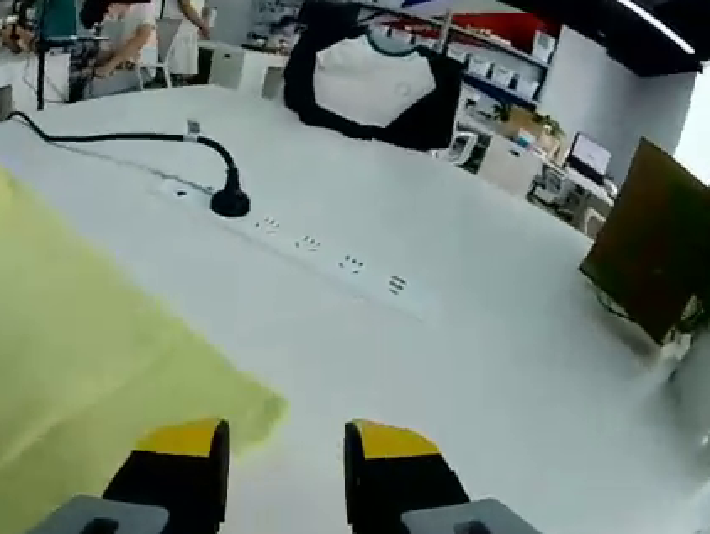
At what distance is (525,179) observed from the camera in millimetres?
2331

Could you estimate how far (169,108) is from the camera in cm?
57.1

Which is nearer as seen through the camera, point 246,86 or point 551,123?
point 551,123

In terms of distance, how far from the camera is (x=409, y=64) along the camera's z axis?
2.648ft

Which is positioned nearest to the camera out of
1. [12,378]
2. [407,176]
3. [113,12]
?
[12,378]

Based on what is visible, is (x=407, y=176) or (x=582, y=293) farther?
(x=407, y=176)

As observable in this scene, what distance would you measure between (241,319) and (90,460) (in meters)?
0.128

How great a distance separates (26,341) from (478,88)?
4859 millimetres

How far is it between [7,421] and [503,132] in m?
2.842

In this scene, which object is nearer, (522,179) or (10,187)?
(10,187)

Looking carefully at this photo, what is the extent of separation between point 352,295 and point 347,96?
2.378 feet

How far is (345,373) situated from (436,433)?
0.219 feet

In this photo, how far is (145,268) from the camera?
217mm

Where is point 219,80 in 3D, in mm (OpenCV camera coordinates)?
(-1222, -1802, 2872)

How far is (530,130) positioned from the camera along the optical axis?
7.531 feet

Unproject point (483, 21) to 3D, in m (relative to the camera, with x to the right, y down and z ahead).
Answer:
(1.944, -3.272, 3.780)

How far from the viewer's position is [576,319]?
36.5cm

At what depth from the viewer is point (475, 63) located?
3880 mm

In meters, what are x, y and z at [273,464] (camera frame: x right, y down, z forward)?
(-0.034, 0.092, 0.144)

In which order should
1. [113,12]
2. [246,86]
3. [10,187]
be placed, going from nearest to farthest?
1. [10,187]
2. [113,12]
3. [246,86]

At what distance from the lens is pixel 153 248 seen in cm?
23.7

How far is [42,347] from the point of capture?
0.130 m

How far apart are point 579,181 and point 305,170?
2535 mm
